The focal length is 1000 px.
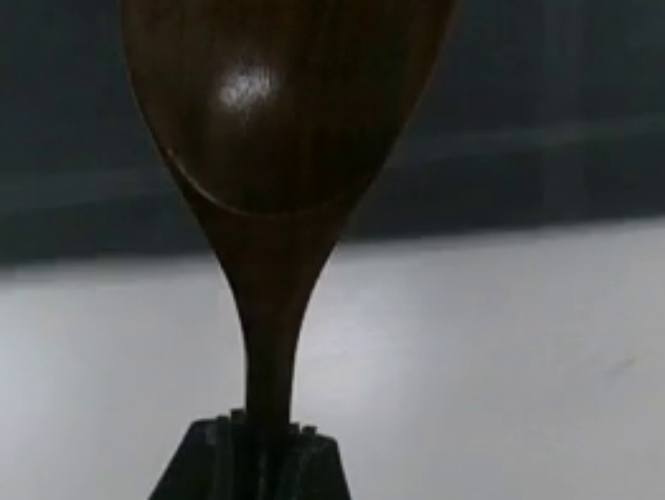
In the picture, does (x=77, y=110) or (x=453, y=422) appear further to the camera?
(x=453, y=422)

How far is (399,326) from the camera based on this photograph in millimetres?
348

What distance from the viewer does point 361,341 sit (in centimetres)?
34.5

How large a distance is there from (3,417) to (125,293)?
5.6cm

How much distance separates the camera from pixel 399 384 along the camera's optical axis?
35.5 centimetres

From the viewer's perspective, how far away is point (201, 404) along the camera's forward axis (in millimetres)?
333

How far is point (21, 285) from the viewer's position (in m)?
0.301

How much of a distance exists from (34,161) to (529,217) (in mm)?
161

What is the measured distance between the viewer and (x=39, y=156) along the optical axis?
0.941 feet

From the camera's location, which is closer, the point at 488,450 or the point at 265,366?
the point at 265,366

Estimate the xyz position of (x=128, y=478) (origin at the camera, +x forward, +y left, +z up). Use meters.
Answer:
(0.333, 0.070, -0.078)

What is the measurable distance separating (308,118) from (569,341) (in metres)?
0.275

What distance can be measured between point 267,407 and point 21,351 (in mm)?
197

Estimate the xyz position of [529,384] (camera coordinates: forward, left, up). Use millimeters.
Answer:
(373, -74, -51)

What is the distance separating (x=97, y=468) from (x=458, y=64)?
0.177 metres

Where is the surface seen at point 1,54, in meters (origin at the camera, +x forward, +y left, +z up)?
(0.277, 0.091, 0.054)

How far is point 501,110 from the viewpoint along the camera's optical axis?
0.330m

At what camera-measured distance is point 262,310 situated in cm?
12.6

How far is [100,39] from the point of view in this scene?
284mm

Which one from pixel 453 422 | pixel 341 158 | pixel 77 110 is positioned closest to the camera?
pixel 341 158

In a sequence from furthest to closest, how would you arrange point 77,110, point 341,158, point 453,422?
1. point 453,422
2. point 77,110
3. point 341,158

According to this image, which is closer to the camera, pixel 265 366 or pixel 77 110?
pixel 265 366

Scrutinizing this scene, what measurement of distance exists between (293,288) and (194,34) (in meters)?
0.033
